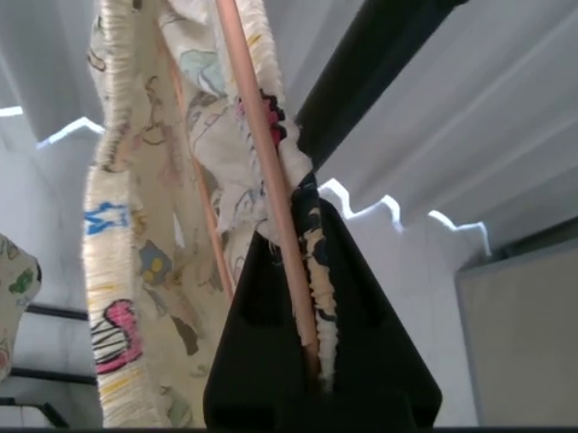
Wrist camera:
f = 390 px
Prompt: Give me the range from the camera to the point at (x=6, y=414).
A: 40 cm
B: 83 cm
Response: B

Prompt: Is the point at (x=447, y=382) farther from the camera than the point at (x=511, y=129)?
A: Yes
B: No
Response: A

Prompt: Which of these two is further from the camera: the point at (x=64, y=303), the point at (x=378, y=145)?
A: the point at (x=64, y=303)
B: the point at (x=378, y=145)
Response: B

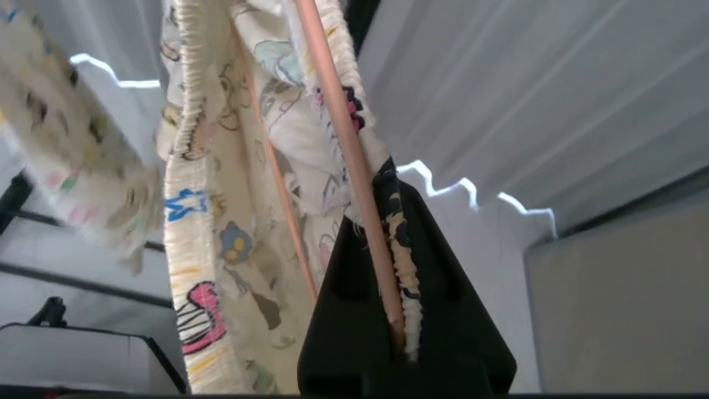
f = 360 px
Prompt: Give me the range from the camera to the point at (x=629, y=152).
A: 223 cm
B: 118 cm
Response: B

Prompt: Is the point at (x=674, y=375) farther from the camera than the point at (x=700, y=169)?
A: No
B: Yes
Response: A

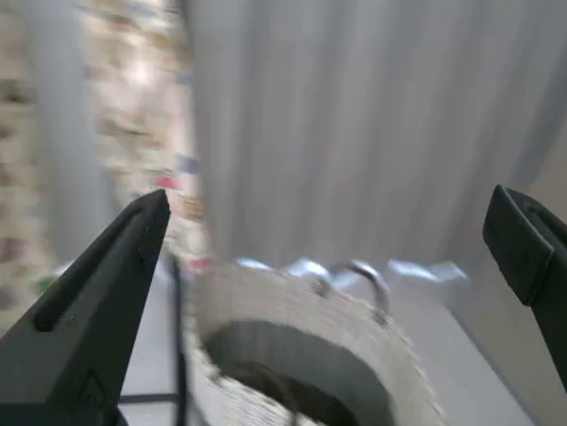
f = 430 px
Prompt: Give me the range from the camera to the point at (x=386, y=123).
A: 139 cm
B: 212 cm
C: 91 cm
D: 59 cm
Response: A

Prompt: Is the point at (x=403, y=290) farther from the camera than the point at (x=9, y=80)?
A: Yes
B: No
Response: A

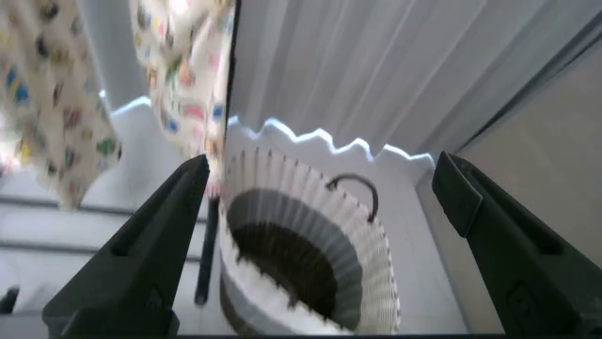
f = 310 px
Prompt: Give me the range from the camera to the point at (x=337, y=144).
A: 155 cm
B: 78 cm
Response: A

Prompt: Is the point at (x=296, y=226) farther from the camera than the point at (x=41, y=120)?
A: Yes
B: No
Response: A

